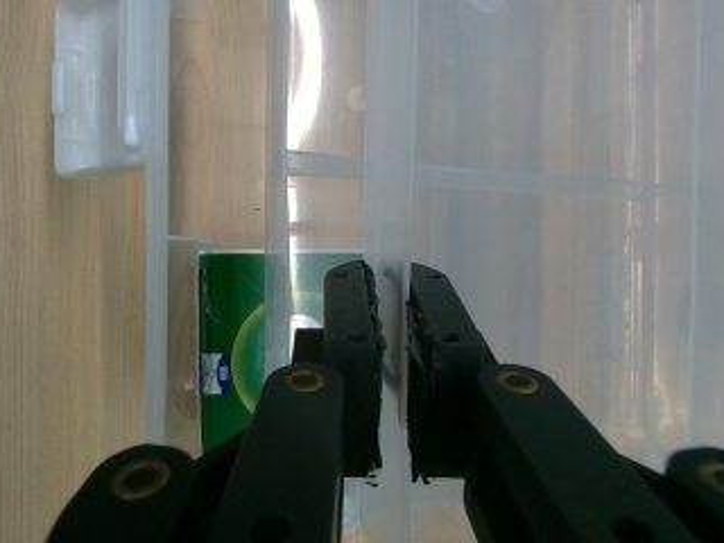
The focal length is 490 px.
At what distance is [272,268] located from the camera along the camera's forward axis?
0.510 feet

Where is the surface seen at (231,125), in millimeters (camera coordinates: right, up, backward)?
(-69, 78, -258)

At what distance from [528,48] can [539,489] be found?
0.178 metres

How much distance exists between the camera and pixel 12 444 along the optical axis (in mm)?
217

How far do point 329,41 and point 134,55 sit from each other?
73 mm

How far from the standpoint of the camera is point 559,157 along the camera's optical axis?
19.4cm

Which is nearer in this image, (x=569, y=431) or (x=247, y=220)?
(x=569, y=431)

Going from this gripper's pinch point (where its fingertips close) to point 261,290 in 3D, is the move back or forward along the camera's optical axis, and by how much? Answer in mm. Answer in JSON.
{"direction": "forward", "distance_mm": 67}

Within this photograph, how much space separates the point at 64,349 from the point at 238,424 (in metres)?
0.110

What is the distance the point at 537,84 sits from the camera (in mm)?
191

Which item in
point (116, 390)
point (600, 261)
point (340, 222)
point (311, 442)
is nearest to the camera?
point (311, 442)

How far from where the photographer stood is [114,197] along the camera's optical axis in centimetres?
23.6

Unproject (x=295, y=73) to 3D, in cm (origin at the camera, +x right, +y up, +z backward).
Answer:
(-2.5, 7.4, -18.2)

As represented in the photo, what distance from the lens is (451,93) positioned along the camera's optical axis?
180 millimetres

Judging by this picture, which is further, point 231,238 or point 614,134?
point 231,238

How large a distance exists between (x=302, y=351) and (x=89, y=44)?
165mm

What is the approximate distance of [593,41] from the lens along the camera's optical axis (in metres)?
0.201

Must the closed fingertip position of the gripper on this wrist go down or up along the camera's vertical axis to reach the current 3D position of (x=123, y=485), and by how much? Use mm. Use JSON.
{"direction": "down", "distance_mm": 18}

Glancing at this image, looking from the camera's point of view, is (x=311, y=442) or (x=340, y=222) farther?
(x=340, y=222)

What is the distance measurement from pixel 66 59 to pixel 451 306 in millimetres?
180

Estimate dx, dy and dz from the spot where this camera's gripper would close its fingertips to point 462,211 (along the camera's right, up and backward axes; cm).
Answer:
(3.2, 2.8, -6.5)

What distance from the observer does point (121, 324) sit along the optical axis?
23.8cm

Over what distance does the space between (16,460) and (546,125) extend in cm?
27.2

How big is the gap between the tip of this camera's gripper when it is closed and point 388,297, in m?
0.006

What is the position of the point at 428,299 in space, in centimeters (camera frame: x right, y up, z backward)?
(1.2, -0.5, -9.1)

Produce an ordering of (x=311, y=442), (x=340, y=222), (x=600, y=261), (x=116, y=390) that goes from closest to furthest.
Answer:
(x=311, y=442)
(x=340, y=222)
(x=600, y=261)
(x=116, y=390)

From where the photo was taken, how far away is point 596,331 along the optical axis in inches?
8.25
